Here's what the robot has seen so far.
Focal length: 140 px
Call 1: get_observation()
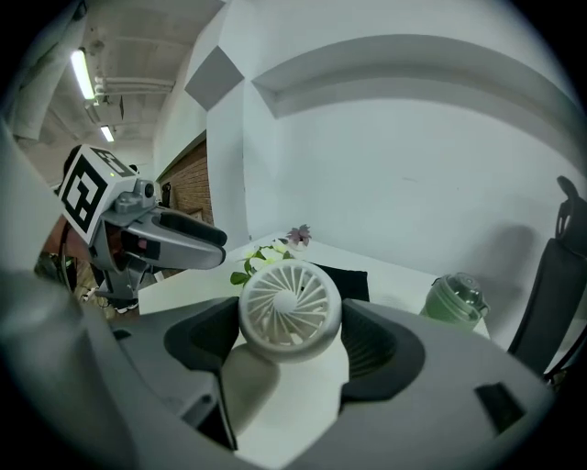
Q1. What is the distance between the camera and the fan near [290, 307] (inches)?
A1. 2.7 inches

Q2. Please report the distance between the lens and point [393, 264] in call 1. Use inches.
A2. 15.9 inches

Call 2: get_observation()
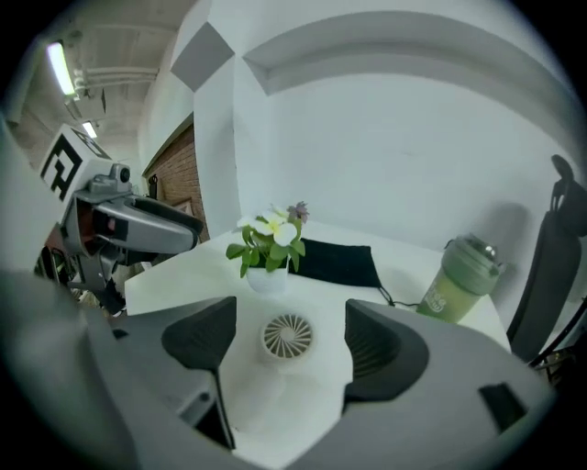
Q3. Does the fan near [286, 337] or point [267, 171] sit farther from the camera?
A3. Point [267, 171]

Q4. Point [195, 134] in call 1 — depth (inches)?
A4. 33.5 inches

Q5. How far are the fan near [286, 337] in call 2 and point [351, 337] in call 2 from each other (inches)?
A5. 3.7 inches

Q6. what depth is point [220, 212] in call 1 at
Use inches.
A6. 29.1 inches

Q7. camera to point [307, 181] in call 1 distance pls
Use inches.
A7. 23.0 inches

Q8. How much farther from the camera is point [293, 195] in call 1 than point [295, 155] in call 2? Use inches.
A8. 4.0 inches

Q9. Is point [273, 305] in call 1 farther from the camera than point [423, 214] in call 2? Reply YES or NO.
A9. NO

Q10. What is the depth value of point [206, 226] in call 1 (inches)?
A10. 6.9 inches

